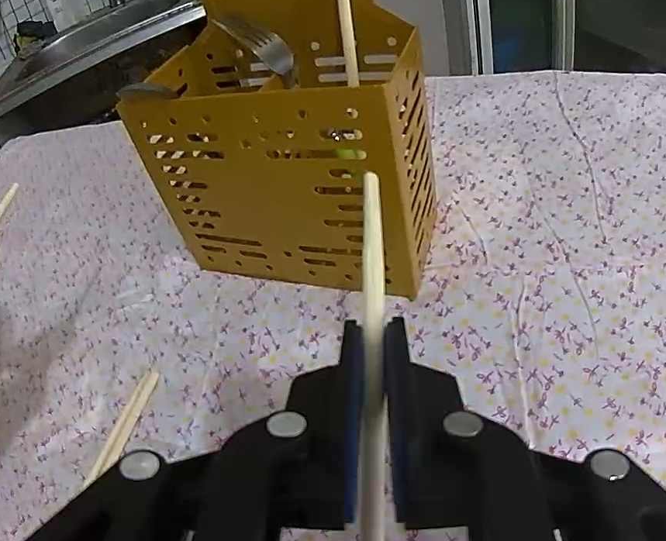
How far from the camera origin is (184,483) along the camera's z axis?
7.7 centimetres

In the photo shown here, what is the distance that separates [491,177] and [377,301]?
222 mm

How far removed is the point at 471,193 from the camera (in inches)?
12.15

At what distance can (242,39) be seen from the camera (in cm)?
23.6

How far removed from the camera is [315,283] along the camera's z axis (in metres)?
0.28

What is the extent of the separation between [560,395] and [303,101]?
179mm

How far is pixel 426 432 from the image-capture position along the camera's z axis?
0.08 meters

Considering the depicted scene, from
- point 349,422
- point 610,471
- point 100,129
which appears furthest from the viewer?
point 100,129

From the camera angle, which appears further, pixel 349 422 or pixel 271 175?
pixel 271 175

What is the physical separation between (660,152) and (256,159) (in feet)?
0.95

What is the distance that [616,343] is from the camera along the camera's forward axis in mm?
211

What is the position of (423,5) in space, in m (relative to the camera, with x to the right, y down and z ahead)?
(0.224, -0.667, 1.054)

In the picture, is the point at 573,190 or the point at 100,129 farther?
the point at 100,129

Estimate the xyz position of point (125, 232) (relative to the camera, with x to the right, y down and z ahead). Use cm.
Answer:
(-16.8, -2.6, 35.8)

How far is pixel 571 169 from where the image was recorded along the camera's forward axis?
11.78 inches

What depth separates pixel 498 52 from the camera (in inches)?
45.96

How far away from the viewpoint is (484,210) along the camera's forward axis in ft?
0.97

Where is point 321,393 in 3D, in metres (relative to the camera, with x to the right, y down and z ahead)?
(-0.003, 0.026, 0.097)

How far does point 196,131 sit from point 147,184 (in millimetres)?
198

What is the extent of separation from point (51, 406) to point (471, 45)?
3.974 feet

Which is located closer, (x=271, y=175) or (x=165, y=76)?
(x=271, y=175)

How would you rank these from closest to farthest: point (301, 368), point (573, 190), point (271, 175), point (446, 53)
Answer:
point (271, 175), point (301, 368), point (573, 190), point (446, 53)

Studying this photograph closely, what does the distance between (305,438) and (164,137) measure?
0.20m
